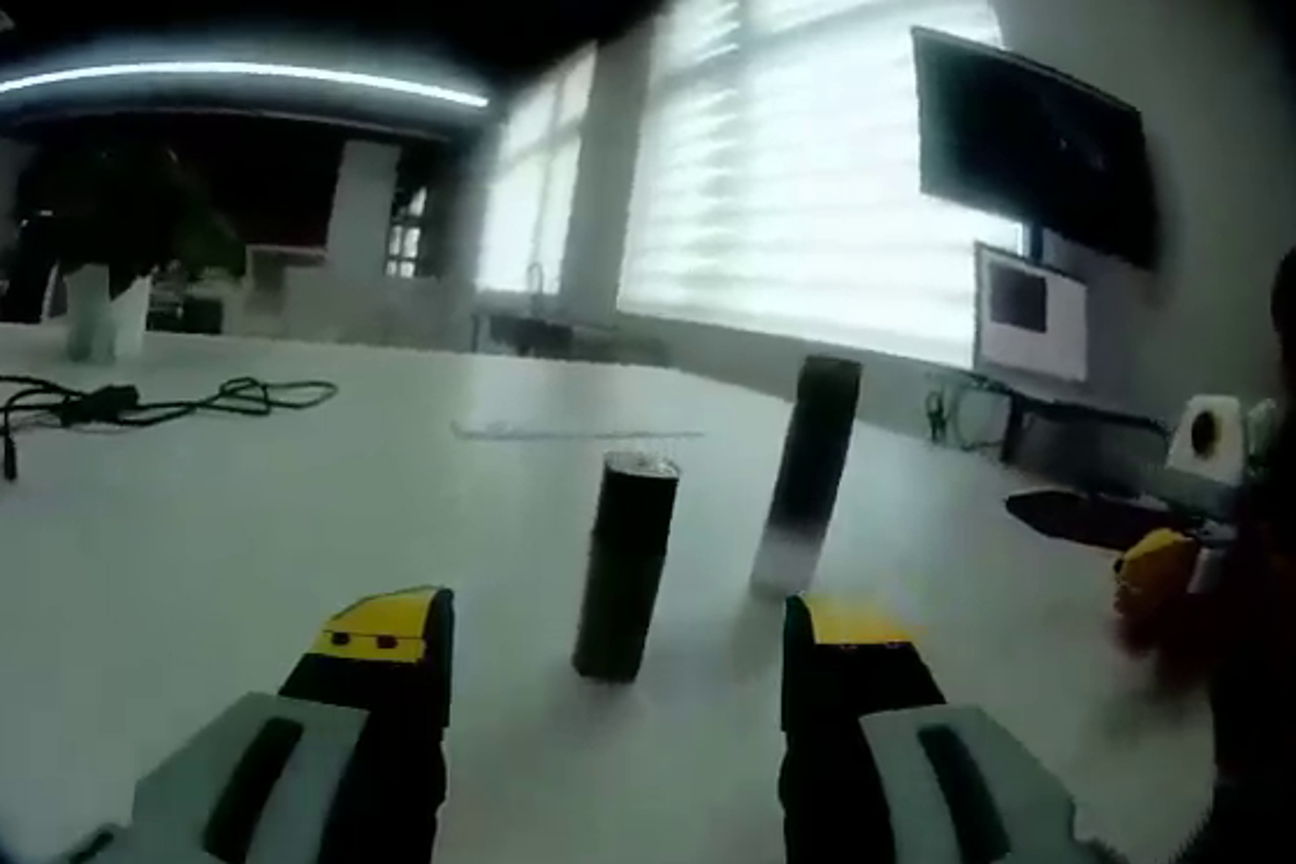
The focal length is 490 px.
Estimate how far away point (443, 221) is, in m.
4.85
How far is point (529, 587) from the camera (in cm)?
21.8
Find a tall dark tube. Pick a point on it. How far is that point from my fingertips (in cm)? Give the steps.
Where the fingertips would meet: at (585, 579), depth ≈ 12.4 cm
Tall dark tube: at (638, 487), depth ≈ 14.2 cm
Forward = object depth − fingertip depth = 14.2 − 12.4 = 1.8 cm
Right of the fingertips ≈ 1.5 cm
Down from the fingertips ≈ -2.2 cm
Total distance = √(forward² + right² + down²) = √(1.8² + 1.5² + (-2.2)²) = 3.2 cm
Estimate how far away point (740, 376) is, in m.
1.68
